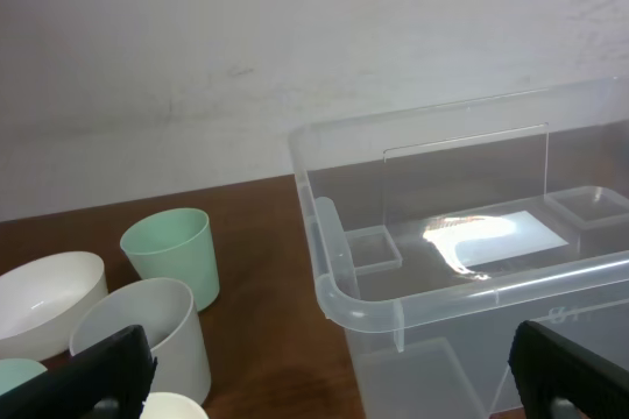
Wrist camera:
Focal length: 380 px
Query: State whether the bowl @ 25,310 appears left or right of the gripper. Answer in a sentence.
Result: For alignment with the bowl @ 25,310, the direction of travel is left.
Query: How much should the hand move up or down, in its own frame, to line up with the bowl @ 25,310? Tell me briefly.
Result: Move the gripper 182 millimeters down.
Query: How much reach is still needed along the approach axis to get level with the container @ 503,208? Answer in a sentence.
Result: Along the gripper's pointing direction, the container @ 503,208 lies ahead of the fingertips by 338 millimeters.
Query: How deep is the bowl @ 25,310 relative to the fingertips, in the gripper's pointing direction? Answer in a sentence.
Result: The approach-axis offset between the TCP and the bowl @ 25,310 is 220 millimeters.
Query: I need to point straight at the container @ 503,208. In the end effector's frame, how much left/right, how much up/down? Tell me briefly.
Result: Shift 201 millimeters to the right and 126 millimeters down.
